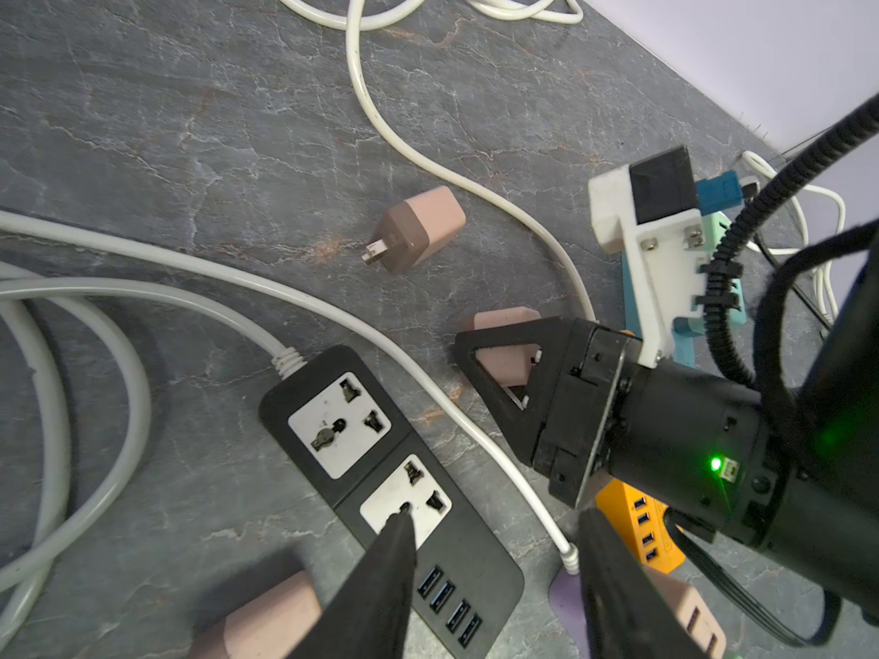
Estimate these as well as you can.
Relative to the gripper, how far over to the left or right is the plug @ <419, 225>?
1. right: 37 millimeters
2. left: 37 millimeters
2.
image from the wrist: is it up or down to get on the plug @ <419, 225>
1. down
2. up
2.
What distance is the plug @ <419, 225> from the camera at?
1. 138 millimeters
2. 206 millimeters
2.
